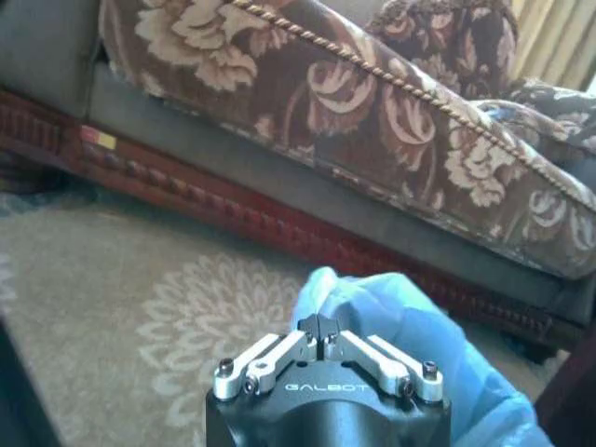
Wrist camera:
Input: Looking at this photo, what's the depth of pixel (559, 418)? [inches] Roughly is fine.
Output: 20 inches
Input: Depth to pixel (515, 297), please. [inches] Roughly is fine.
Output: 38 inches
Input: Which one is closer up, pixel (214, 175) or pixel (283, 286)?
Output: pixel (214, 175)
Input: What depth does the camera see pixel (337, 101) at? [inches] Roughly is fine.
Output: 22 inches
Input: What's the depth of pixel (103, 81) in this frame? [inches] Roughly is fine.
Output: 22 inches
